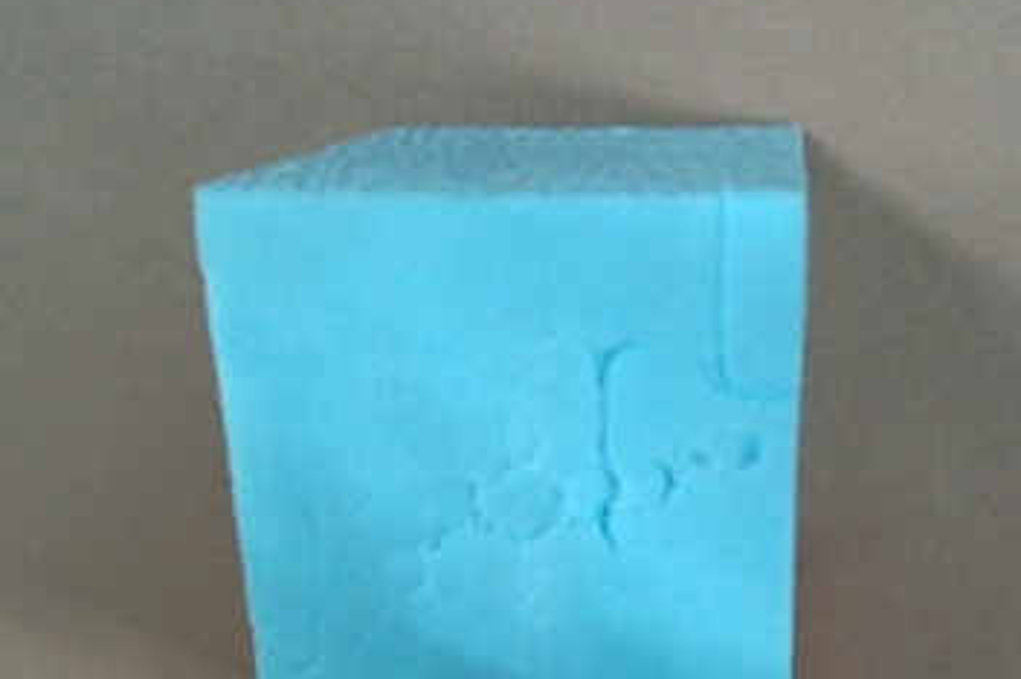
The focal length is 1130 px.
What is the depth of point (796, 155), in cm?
12.8
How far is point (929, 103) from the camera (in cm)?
14.9
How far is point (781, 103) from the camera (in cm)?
15.2
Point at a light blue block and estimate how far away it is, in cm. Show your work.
Location: (506, 349)
Endpoints: (230, 448), (796, 448)
Size in the image = 796 − 230 = 566 px
Physical size ≈ 5.6 cm
Depth = focal length × physical size ÷ size in the image = 1130 × 5.6 ÷ 566 = 11.2 cm
